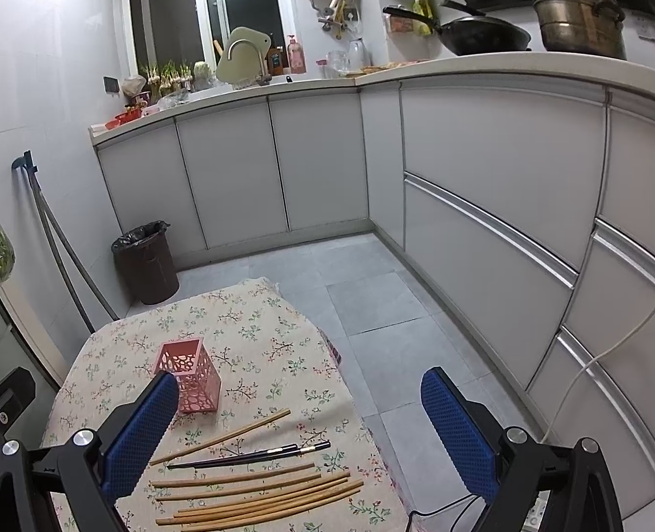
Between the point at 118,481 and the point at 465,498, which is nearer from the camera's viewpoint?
the point at 118,481

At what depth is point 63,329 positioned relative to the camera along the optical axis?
64.7cm

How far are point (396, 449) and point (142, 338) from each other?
0.627 m

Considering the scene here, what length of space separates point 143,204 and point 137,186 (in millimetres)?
90

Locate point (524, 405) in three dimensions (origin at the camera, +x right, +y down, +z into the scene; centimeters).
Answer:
(53.1, 35.0, 61.0)

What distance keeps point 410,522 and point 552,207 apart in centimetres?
54.9

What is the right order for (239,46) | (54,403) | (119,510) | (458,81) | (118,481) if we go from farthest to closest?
(239,46), (458,81), (54,403), (119,510), (118,481)

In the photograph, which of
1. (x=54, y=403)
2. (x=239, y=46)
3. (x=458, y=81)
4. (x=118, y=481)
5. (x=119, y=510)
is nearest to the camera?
(x=118, y=481)

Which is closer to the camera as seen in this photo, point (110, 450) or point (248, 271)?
point (110, 450)

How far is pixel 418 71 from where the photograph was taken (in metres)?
0.695

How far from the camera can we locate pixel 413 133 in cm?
88.2

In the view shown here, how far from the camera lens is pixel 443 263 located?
90.2cm

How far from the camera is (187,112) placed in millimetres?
1051

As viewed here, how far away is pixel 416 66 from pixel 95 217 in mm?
1282

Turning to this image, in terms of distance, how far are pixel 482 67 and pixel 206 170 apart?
1.113 metres

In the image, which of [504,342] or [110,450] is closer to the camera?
[110,450]

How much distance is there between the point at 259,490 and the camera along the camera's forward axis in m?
0.303

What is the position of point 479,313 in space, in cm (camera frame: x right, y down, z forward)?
(41.8, 12.3, 74.7)

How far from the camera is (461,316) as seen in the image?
84.4 cm

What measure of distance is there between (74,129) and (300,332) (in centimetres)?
119.6

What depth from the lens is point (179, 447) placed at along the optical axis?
0.354 metres

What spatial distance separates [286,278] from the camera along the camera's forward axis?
125.0cm

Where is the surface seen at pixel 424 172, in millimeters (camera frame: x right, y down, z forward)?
(308, -295, 887)
